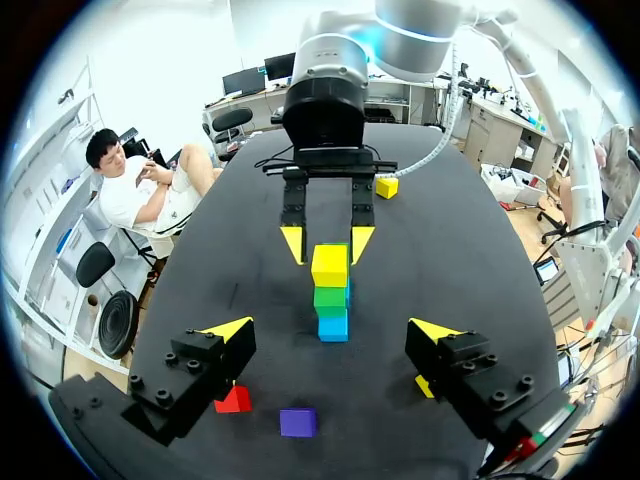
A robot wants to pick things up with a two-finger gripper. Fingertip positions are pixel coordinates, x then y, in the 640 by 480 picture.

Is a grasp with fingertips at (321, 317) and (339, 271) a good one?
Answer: No

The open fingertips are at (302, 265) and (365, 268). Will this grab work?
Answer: Yes

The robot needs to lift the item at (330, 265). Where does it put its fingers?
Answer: [[304, 292], [358, 293]]

